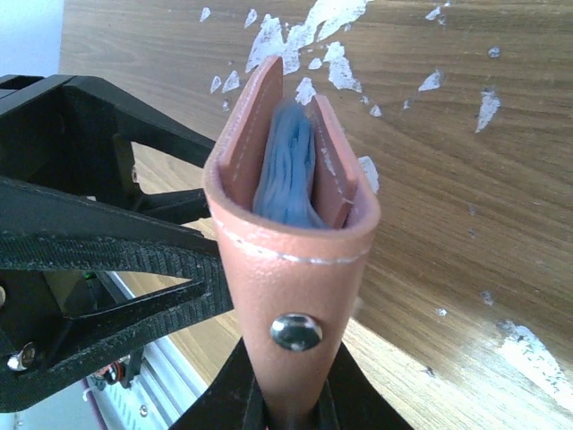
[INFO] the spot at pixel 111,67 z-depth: 35.0 cm
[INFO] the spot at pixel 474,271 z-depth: 12.7 cm
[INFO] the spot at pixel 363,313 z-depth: 15.9 cm
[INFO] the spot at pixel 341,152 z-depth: 6.0 cm
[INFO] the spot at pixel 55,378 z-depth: 9.1 cm
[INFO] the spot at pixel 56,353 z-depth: 9.3 cm
